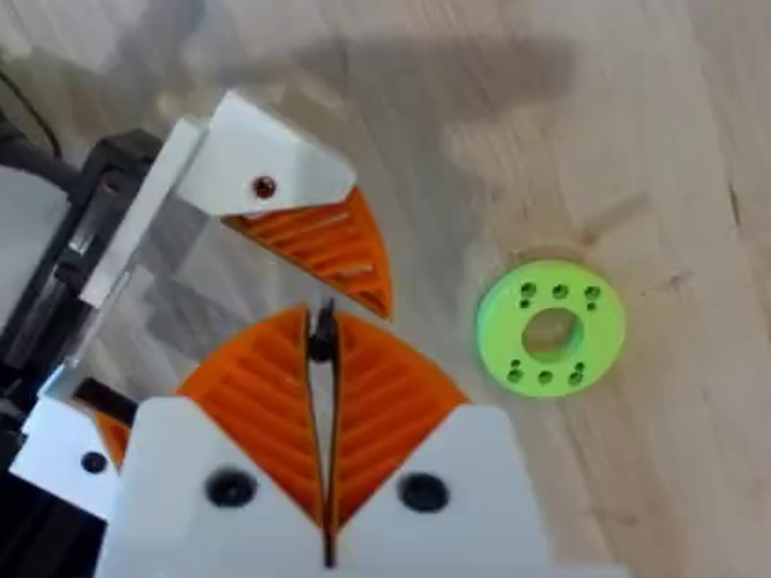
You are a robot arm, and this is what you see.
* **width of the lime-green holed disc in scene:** 9.0 cm
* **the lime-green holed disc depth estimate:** 40.4 cm
